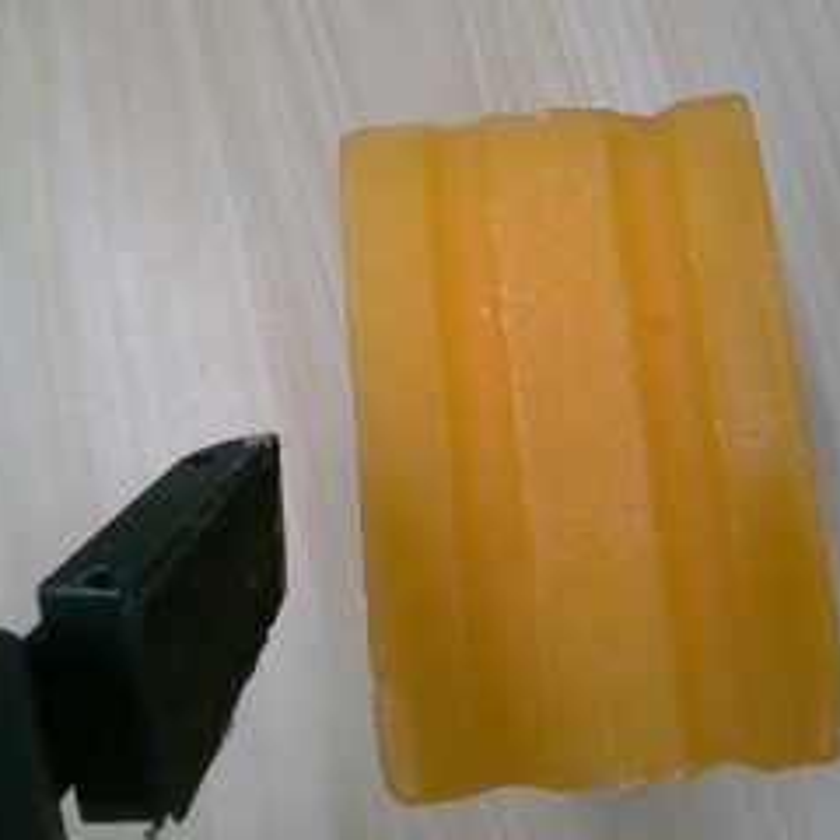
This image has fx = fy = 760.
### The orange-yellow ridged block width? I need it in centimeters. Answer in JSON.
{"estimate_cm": 6.8}

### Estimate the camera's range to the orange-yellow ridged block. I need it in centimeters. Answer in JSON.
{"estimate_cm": 11.5}

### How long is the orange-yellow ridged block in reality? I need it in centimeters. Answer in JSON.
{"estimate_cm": 10.3}

